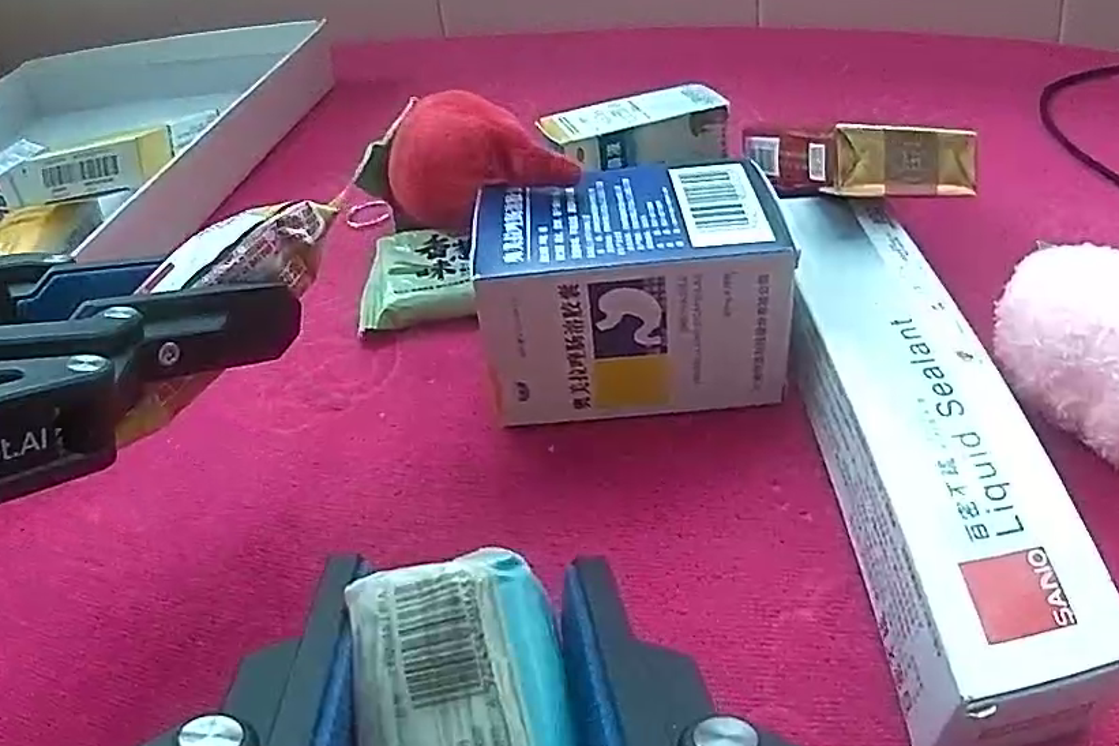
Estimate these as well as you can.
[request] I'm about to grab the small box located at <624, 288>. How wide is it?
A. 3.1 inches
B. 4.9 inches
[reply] A.
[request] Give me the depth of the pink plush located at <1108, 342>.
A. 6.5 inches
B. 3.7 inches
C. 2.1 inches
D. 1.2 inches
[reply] A.
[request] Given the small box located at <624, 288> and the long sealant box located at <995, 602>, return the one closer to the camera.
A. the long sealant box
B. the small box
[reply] A.
